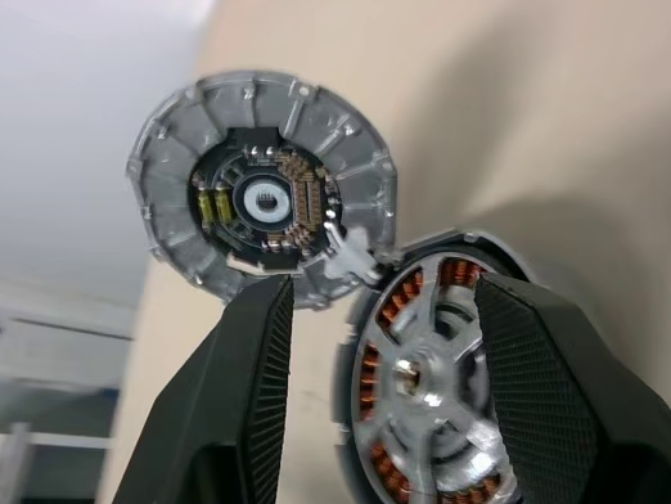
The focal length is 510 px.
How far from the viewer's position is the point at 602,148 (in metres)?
0.139

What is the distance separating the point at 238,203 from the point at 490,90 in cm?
9.7

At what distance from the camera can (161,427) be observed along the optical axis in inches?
2.52

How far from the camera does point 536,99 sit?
0.160m

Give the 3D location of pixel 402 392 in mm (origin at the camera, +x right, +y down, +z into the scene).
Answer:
(20, 41, 152)

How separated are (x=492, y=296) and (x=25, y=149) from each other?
38.42 inches

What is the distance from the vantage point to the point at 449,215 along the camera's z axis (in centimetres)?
18.5

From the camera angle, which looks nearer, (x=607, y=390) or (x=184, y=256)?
(x=607, y=390)

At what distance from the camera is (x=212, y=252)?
6.17 inches

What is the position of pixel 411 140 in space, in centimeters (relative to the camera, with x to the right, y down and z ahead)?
(3.2, -4.6, 20.9)

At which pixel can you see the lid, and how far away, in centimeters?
(262,205), 15.6 centimeters

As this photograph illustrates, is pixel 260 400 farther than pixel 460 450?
No

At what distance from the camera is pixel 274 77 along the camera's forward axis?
135 mm

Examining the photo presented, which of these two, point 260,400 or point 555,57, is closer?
point 260,400

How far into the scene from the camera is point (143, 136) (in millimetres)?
138

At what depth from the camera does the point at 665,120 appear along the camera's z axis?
127 mm

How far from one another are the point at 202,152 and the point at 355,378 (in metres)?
0.088

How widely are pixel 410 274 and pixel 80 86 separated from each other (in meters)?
0.778
